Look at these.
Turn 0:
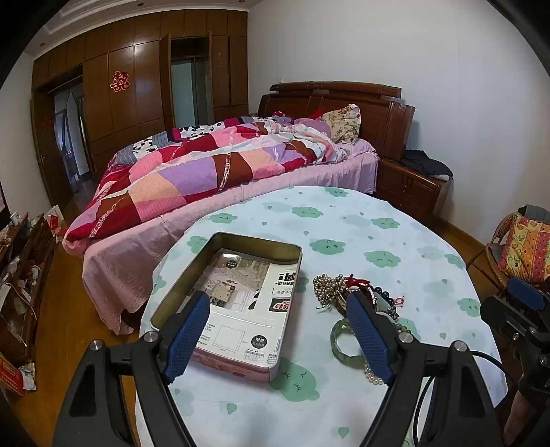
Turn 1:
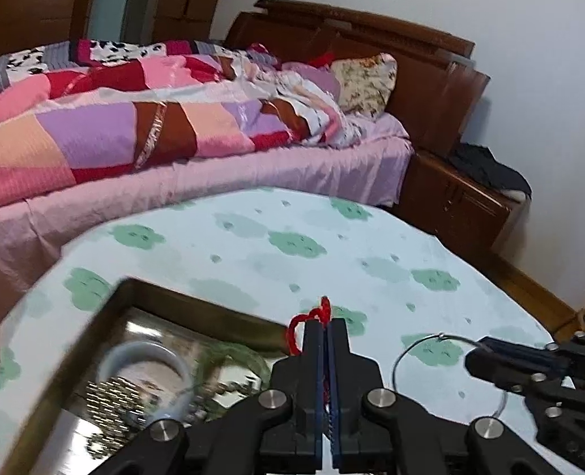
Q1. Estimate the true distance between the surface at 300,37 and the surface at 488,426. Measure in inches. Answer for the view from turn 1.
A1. 93.7 inches

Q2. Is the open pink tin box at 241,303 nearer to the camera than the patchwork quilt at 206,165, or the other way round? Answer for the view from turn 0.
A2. The open pink tin box

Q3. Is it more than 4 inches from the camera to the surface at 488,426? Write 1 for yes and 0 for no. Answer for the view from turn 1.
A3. 0

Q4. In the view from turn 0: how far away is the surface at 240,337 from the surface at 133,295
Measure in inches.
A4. 30.8 inches

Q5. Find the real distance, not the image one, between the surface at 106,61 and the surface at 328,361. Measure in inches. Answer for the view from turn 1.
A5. 77.8 inches

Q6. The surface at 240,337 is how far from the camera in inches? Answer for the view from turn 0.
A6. 9.4 inches

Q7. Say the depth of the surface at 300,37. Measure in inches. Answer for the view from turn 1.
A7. 79.4 inches

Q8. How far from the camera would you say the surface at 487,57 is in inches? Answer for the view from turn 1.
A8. 56.0 inches

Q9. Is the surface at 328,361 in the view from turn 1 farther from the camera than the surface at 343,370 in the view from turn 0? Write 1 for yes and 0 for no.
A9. 0

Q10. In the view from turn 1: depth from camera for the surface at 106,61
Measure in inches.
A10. 58.7 inches

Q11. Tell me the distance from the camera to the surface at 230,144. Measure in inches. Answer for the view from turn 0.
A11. 44.9 inches

